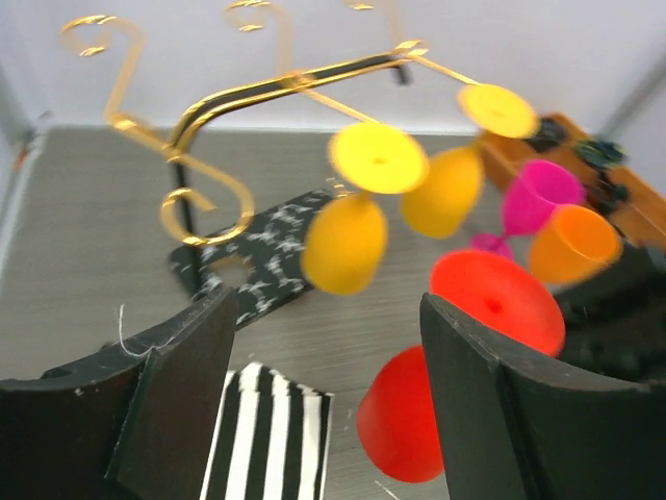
[request] Is the striped cloth located at <269, 447> sitting left or right of the fingertips?
[reply] left
[request] Going 1 centimeter along the direction the fingers point: short of the striped cloth located at <269, 447> still? Reply YES or NO.
[reply] YES
